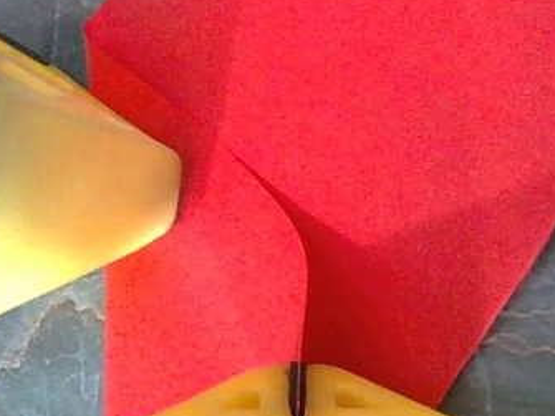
[request] How far is the spot at pixel (x=350, y=244) from me, looking through this camera? (Unit: centimeters) No need to be exact.
[reply] 9cm
[request] Based on this photo, what's the distance between the spot at pixel (x=419, y=277) and the spot at pixel (x=350, y=244)? (Unit: centimeters) No need to be exact.
[reply] 1cm
[request] At what distance from the camera does the spot at pixel (x=532, y=40) appear? (Unit: centimeters) No need to be exact.
[reply] 8cm
